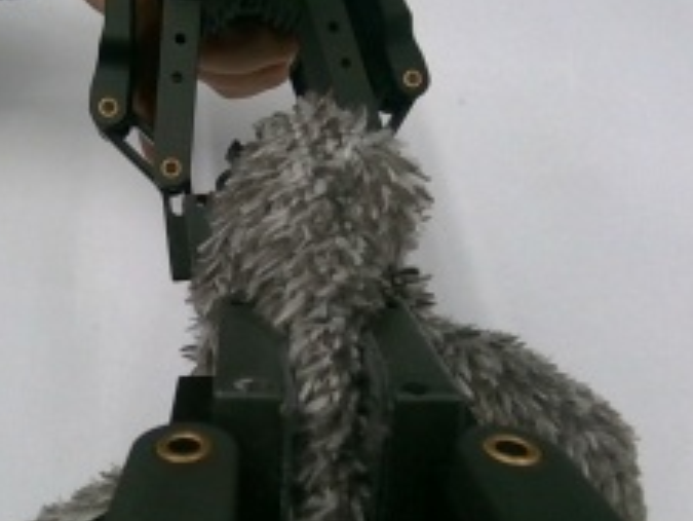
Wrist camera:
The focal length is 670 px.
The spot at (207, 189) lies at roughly 31 centimeters from the camera.
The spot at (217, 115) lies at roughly 34 centimeters from the camera.
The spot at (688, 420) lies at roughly 27 centimeters from the camera.
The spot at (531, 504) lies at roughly 6 centimeters from the camera.
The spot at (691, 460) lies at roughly 26 centimeters from the camera.
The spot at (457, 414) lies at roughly 7 centimeters from the camera.
